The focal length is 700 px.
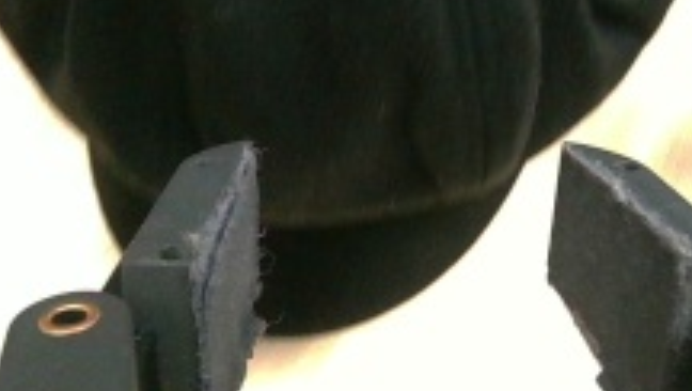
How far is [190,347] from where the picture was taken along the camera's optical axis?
74mm

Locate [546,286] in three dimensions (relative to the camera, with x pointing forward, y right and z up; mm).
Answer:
(334, 95, -43)

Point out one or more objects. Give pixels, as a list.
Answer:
- cap (334, 11)

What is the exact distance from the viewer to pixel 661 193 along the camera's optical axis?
8.6cm

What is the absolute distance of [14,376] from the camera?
0.060 m

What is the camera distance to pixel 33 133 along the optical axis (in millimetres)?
357

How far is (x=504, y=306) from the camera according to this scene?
0.327m

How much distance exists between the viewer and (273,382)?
300 mm

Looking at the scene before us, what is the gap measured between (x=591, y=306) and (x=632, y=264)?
0.013 m

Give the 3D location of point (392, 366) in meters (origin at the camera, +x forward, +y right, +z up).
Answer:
(0.308, 0.020, -0.074)

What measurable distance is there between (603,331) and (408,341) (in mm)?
229

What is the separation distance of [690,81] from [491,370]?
0.227 m

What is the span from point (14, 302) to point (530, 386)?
22.9 centimetres

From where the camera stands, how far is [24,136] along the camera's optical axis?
356 millimetres

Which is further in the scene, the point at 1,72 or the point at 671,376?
the point at 1,72

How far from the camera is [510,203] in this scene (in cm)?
35.8

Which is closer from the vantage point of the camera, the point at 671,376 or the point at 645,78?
the point at 671,376
